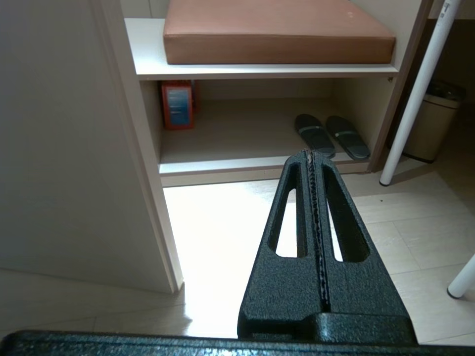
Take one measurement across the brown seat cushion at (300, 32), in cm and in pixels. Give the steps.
True span ~ 68.4 cm
Edge pixels: (163, 32), (391, 32)
Span in pixels = 391 - 163 = 228 px
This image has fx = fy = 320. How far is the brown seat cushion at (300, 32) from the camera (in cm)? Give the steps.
Distance = focal length * true span / span in pixels = 320 * 68.4 / 228 = 96.0 cm
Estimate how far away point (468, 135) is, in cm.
151.3
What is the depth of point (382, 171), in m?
1.30
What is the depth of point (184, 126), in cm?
127.5
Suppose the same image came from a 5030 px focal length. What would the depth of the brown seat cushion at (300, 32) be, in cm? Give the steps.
Distance = focal length * true span / span in pixels = 5030 * 68.4 / 228 = 1509.0 cm
